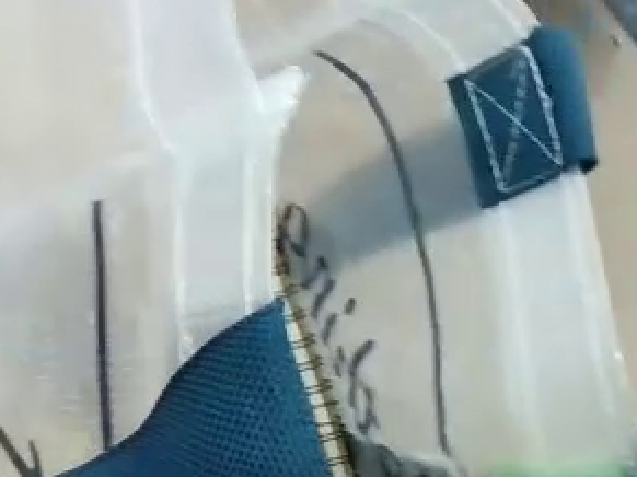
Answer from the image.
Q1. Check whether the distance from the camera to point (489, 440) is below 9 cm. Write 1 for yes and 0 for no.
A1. 0

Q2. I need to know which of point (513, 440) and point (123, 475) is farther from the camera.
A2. Point (513, 440), I'd say.

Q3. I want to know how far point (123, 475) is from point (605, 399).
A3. approx 11.4 cm

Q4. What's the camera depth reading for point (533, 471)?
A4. Roughly 19.2 cm.

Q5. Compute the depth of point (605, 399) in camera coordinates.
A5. The camera is 17.8 cm from point (605, 399).

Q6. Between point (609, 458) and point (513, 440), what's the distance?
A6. My estimate is 2.6 cm.

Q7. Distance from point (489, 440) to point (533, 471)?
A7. Around 1.4 cm, point to point.

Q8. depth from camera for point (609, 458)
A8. I'd estimate 17.9 cm.

